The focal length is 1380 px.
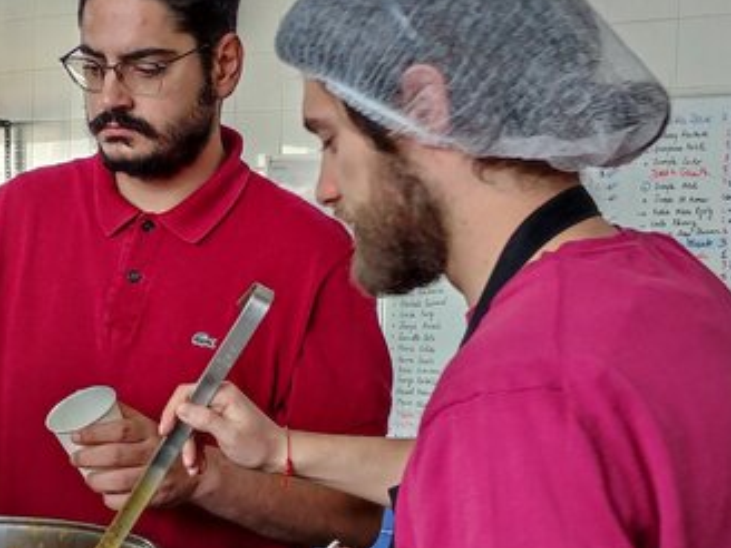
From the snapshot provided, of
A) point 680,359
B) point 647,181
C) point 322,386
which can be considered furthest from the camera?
point 647,181

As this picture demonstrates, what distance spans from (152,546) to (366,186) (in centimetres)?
45

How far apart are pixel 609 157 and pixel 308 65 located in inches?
10.0

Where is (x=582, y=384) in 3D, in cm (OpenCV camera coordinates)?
(14, 7, 93)

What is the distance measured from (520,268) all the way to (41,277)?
0.97 metres

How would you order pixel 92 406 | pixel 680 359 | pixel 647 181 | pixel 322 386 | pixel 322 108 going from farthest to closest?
pixel 647 181
pixel 322 386
pixel 92 406
pixel 322 108
pixel 680 359

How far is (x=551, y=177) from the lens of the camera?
1125 millimetres

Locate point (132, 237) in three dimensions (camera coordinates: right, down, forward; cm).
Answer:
(-31, -5, 185)

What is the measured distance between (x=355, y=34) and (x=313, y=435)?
65 cm

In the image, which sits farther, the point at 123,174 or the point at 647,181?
the point at 647,181

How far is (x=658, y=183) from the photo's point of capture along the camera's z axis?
12.9 feet

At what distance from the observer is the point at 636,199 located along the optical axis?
12.9 ft

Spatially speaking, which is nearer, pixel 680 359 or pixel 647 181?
pixel 680 359

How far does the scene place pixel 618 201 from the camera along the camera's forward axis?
394 cm

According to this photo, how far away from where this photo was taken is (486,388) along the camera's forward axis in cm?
94

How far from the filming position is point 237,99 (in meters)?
4.52

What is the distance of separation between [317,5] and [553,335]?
1.20 feet

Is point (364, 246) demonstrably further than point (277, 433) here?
No

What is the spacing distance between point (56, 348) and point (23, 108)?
3332 mm

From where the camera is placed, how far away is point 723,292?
1098 millimetres

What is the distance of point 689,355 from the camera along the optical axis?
99 cm

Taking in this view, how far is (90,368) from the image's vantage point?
5.95 ft

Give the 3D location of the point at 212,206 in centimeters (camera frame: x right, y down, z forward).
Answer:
(-21, -9, 186)
